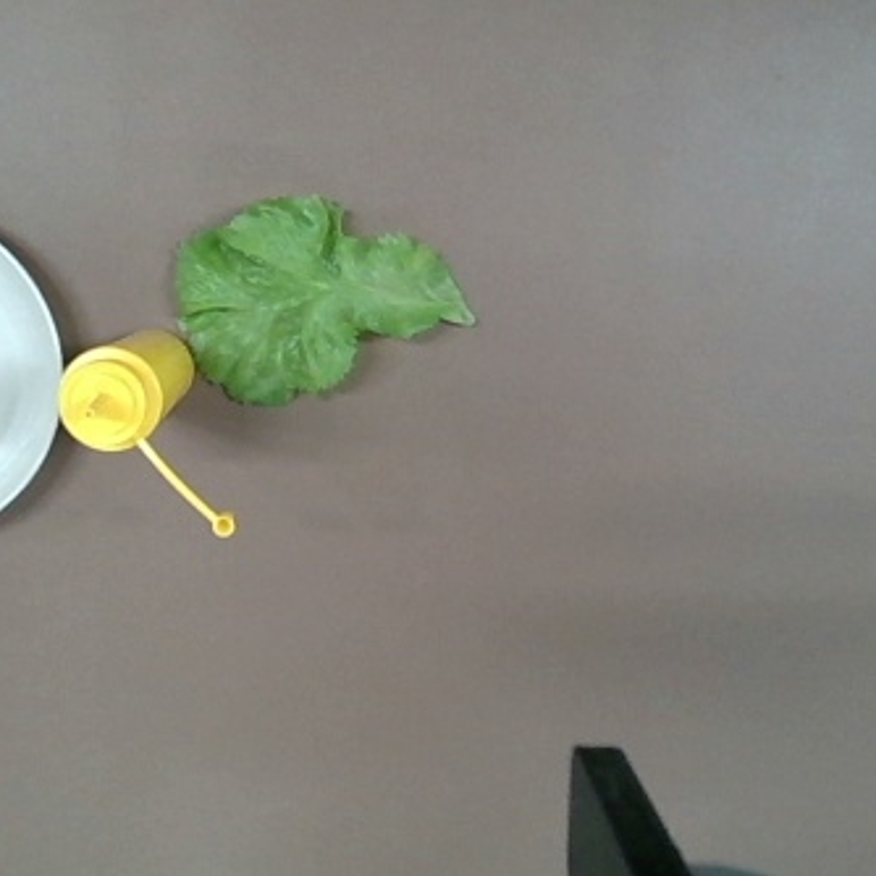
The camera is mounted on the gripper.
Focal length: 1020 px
**Question:** Rotate this picture by 180°. Which side is the yellow squeeze bottle at (119,389) on relative to the leaf, left or right?
**Answer:** Right

**Question:** Between the claim that the leaf is further left than the yellow squeeze bottle at (119,389) and the claim that the yellow squeeze bottle at (119,389) is further left than the leaf, which is correct, the first claim or the second claim?
**Answer:** The second claim

